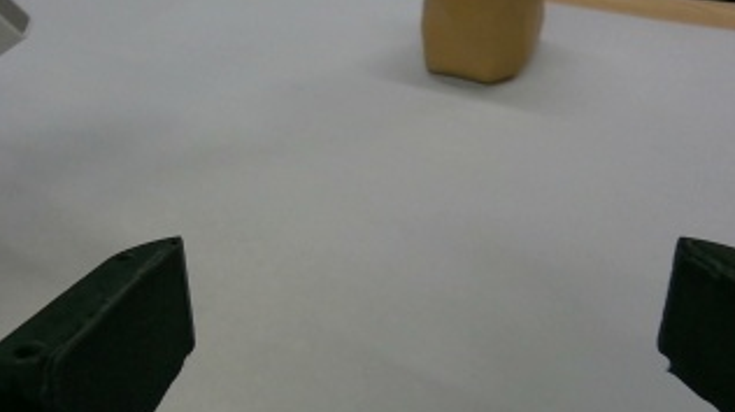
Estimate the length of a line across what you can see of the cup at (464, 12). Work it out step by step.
Real size ≈ 6.8 cm
Edges: (422, 12), (543, 12)
Size in the image = 543 - 422 = 121 px
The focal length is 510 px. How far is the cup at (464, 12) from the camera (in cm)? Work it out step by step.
Depth = focal length × real size / size in the image = 510 × 6.8 / 121 = 28.7 cm
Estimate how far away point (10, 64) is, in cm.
37.9
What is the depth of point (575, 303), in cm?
19.1
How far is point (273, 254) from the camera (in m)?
0.22
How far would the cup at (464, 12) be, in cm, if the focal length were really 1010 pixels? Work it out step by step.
Depth = focal length × real size / size in the image = 1010 × 6.8 / 121 = 56.8 cm
